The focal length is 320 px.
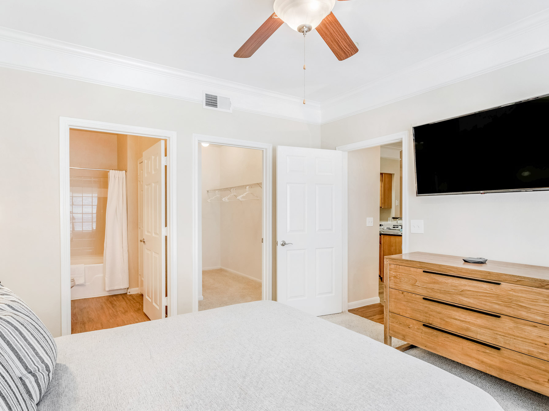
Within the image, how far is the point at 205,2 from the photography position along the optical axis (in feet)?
6.73

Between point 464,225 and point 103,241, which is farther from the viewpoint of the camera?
point 103,241

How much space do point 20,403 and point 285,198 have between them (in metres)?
2.90

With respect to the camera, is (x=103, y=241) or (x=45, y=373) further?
(x=103, y=241)

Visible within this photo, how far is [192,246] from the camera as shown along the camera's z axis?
10.4 ft

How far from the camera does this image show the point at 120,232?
457 cm

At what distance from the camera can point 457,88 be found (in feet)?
9.04

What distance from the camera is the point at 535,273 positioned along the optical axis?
2027 mm

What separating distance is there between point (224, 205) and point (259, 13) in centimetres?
450

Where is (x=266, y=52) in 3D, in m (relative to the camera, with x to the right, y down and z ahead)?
(-0.07, -1.30, 2.71)

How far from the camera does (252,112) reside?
3604 mm

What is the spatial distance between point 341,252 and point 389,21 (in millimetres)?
2463

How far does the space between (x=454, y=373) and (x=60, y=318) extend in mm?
3106

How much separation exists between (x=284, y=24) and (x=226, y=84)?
117 cm

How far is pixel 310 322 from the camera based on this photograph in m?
1.76

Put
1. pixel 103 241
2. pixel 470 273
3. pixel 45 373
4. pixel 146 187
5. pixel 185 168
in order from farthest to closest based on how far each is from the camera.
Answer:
pixel 103 241 > pixel 146 187 > pixel 185 168 > pixel 470 273 > pixel 45 373

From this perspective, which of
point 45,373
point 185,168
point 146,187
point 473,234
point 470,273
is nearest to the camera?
point 45,373

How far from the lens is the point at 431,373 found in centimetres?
123

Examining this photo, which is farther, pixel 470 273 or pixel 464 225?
pixel 464 225

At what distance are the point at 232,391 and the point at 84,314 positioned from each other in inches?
135

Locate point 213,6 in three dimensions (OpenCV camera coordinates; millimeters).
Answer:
(-406, -1315, 2091)

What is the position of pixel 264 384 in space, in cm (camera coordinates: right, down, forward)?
(-4, 64, 113)

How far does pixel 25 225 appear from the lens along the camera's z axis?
7.97ft
